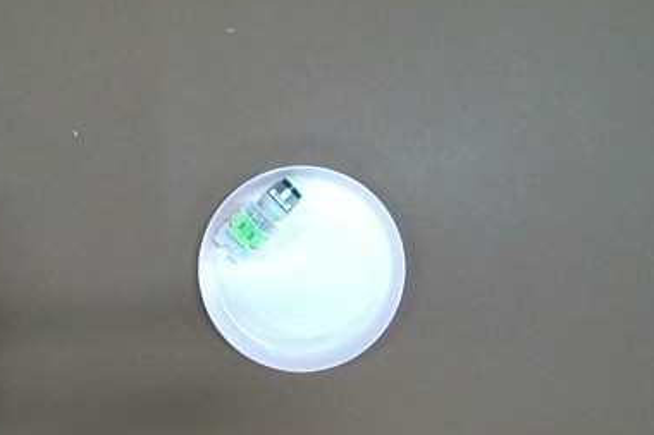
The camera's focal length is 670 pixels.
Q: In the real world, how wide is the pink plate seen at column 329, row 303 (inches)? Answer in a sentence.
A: Measured across, the pink plate seen at column 329, row 303 comes to 7.3 in.
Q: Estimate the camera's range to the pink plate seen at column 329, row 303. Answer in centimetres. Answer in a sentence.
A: The estimated depth of the pink plate seen at column 329, row 303 from the camera is 61.2 cm.
